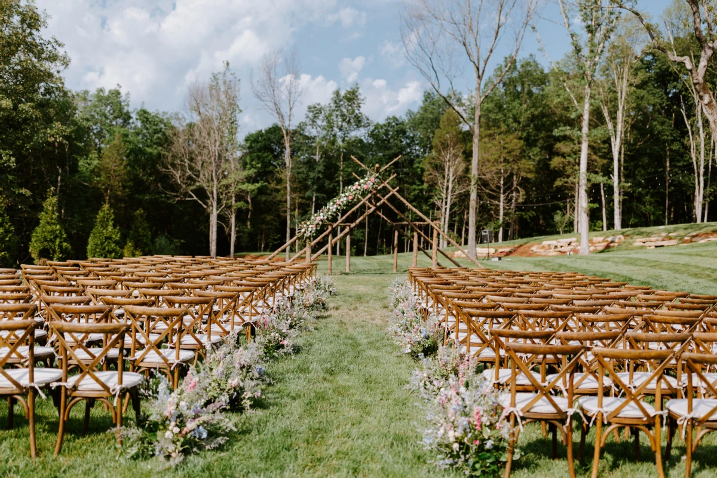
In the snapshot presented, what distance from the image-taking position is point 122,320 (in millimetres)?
7727

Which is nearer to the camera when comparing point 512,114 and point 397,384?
point 397,384

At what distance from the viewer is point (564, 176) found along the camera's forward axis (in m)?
42.5

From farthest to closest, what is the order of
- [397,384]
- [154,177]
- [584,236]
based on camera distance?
[154,177] > [584,236] > [397,384]

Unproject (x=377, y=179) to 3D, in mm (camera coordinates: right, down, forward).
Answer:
(818, -2583, 20094)

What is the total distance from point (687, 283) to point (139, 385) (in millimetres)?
15686

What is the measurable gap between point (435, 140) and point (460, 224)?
12.4m

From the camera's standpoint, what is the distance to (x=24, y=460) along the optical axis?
3787 mm

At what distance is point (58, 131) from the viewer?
24875 millimetres

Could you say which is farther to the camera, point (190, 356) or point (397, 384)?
point (397, 384)

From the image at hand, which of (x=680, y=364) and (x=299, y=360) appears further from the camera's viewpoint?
(x=299, y=360)

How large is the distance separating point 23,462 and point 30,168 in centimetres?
3253

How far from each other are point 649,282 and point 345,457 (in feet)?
46.7

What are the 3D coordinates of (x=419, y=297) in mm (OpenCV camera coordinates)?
(1442, 1400, 11000)

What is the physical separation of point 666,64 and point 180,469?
49.5 metres

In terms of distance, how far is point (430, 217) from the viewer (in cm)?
5041

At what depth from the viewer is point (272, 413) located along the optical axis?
5031 mm

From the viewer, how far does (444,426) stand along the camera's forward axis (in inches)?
154

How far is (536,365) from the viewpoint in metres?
6.76

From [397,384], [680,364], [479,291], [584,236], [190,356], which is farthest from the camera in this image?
[584,236]

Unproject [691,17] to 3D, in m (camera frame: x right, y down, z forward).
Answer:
(22.86, -15.19, 31.73)

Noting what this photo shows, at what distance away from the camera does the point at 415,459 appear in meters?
4.09

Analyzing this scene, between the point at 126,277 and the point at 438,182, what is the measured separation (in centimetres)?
3915
